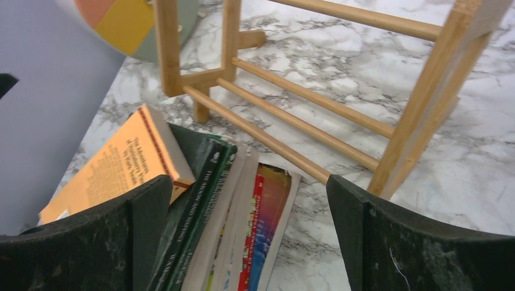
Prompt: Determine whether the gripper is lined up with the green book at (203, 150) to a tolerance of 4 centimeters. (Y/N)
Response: N.

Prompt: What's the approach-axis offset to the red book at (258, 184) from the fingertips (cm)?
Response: ~12.1 centimeters.

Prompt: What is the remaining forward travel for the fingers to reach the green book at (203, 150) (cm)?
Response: ~6.5 centimeters.

